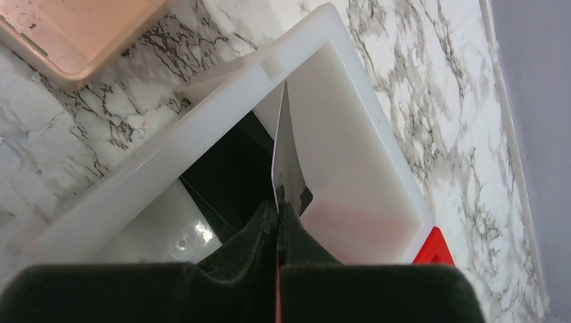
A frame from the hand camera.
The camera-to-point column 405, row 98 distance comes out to 26.4 cm.
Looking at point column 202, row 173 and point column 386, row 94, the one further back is point column 386, row 94.
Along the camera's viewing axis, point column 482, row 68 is 33.9 cm out.
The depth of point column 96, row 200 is 7.5 cm.
